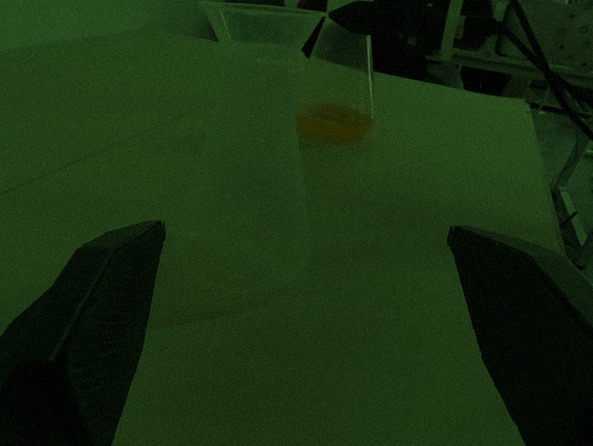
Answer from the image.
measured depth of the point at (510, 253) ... 8.0 centimetres
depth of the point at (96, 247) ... 7.5 centimetres
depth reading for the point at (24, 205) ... 28.9 centimetres
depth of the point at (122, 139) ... 40.0 centimetres
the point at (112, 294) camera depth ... 6.9 centimetres
